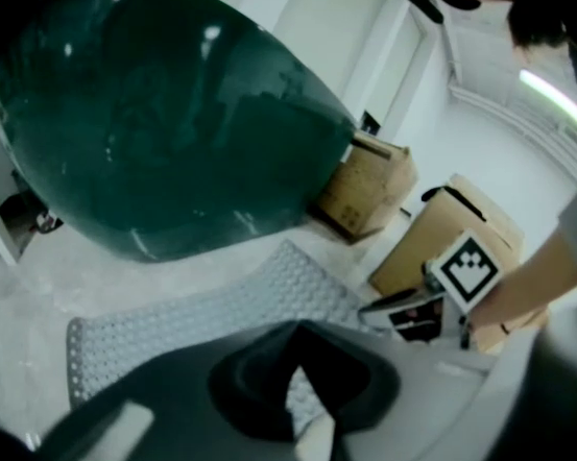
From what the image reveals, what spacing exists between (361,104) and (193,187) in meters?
1.390

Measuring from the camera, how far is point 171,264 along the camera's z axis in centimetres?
39.4

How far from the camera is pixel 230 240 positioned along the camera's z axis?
1.656ft

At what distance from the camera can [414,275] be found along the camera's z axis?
1.465 ft

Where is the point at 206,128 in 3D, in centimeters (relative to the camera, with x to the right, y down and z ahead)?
(-14.2, -17.6, 23.3)

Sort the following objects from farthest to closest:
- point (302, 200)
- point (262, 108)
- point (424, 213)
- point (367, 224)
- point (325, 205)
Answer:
point (325, 205) → point (367, 224) → point (302, 200) → point (424, 213) → point (262, 108)

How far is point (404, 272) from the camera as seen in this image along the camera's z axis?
1.562 ft

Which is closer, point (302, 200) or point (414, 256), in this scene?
point (414, 256)

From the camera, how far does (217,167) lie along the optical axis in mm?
301

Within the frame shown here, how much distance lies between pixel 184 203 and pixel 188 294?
0.223 m

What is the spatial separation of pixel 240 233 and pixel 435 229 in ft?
2.093

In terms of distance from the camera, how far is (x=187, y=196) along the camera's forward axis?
11.85 inches

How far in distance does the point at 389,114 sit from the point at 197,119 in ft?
7.050

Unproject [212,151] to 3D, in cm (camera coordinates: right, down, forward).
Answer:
(-14.4, -15.1, 27.1)

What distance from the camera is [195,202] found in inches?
12.83

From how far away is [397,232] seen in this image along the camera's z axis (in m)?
1.346

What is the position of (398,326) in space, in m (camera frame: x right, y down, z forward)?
(0.141, 0.123, 0.154)

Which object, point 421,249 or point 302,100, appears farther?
point 421,249

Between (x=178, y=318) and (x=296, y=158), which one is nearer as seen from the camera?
(x=178, y=318)

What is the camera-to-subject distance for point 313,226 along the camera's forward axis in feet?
2.741

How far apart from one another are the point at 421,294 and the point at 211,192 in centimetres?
42.2

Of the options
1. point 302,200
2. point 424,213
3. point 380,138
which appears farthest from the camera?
point 380,138

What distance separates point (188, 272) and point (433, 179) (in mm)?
3416
